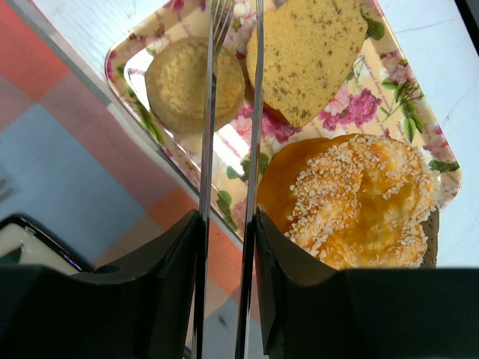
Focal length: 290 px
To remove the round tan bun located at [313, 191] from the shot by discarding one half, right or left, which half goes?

right

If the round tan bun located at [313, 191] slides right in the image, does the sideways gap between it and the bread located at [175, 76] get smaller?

no

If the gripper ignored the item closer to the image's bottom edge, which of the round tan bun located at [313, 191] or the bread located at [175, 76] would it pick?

the bread

